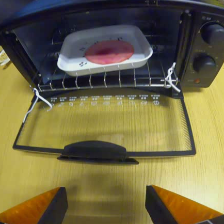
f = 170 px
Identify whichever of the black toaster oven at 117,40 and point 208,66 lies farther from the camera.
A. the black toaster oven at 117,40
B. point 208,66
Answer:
A. the black toaster oven at 117,40
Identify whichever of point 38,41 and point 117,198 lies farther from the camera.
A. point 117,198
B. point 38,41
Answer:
B. point 38,41
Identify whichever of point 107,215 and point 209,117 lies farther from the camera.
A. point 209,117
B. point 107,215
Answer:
A. point 209,117
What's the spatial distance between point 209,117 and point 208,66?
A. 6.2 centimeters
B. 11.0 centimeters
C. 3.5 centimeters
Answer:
B. 11.0 centimeters
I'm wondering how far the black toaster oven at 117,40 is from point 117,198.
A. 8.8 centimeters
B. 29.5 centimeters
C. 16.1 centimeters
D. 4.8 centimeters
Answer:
B. 29.5 centimeters
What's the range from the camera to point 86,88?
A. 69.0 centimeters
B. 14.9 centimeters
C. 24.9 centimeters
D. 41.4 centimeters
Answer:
C. 24.9 centimeters
